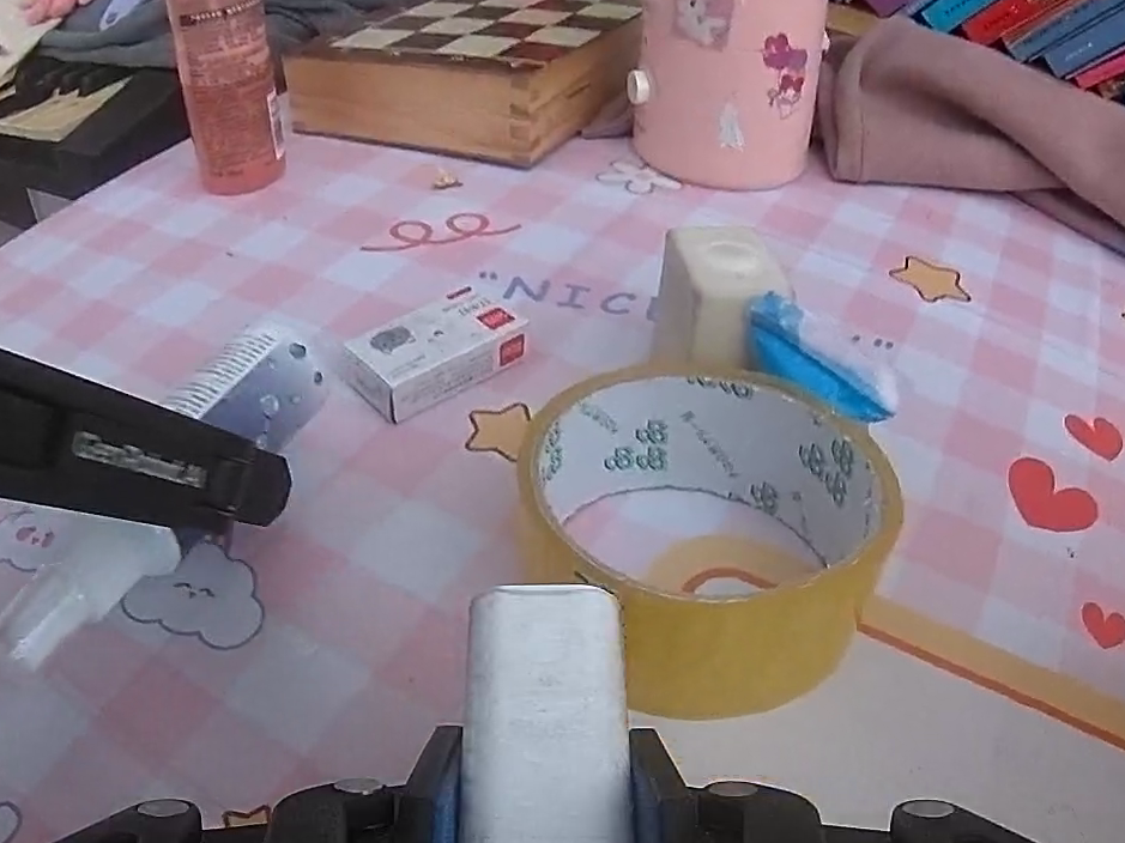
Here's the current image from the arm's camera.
- the pink spray bottle @ (223, 65) camera depth (cm): 33.4
- which farther the yellow tape roll @ (708, 532) or the pink cylinder @ (738, 11): pink cylinder
- closer to viewer the wooden chessboard box @ (475, 59) vs the blue packet @ (816, 364): blue packet
- the cream block @ (720, 292)–the wooden chessboard box @ (475, 59) distance (cm): 21.9
- the small white carton @ (439, 358) len (cm): 5.7
- range to the white charger plug @ (546, 735) (cm): 11.8
